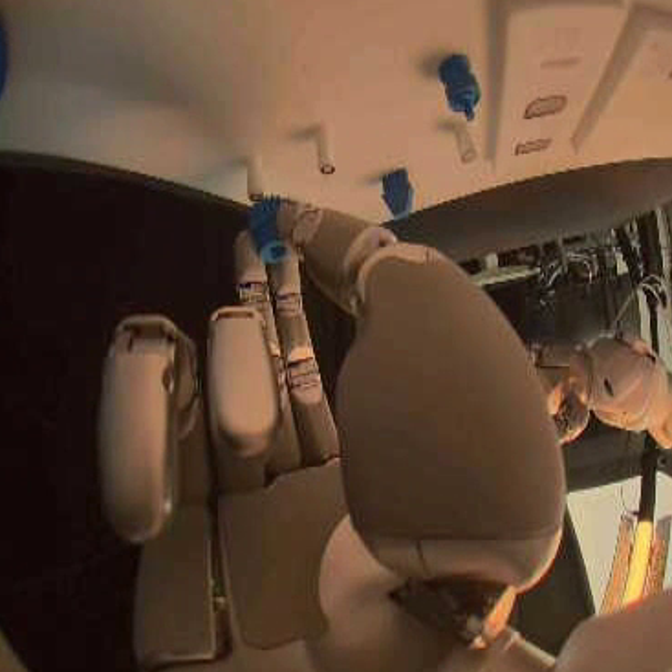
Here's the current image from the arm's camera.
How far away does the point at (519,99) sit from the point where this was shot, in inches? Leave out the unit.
2.9
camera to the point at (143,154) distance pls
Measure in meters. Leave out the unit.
0.083
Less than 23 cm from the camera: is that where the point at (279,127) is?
yes
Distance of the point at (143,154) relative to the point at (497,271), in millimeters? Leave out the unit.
1586
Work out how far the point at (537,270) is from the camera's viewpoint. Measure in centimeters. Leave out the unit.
110.4
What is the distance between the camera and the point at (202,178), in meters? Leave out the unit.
0.116
